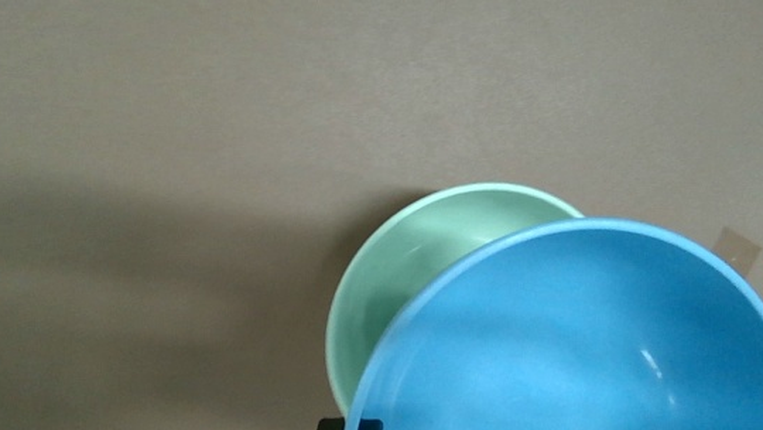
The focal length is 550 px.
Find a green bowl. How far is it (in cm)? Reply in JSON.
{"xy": [457, 219], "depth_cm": 25.8}
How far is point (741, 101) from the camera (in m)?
0.29
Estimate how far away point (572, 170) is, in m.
0.28
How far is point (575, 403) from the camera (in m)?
0.19
